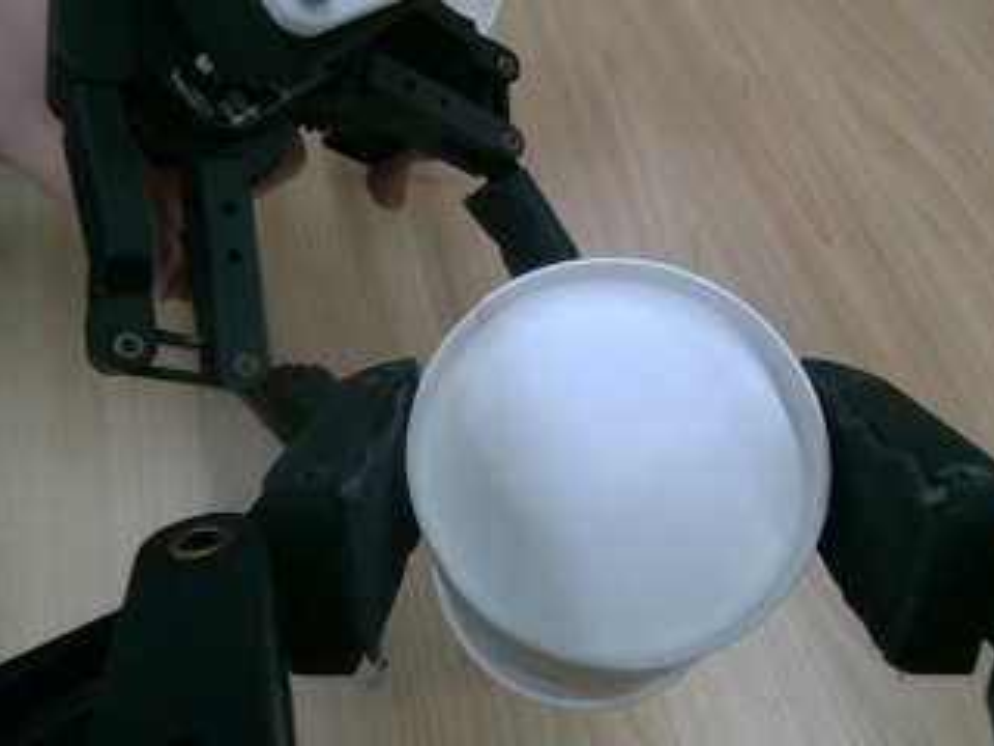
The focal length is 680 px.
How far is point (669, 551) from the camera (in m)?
0.080
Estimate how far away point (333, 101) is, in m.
0.164
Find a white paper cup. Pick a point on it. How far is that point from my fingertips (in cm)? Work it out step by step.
Where the fingertips would meet: at (604, 411), depth ~ 11.2 cm
White paper cup: at (619, 436), depth ~ 8.5 cm
Forward = object depth - fingertip depth = 8.5 - 11.2 = -2.7 cm
Right of the fingertips ~ 0.0 cm
Down from the fingertips ~ 0.2 cm
Straight-line distance = sqrt(forward**2 + right**2 + down**2) = sqrt((-2.7)**2 + 0.0**2 + 0.2**2) = 2.7 cm
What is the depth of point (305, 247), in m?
0.314
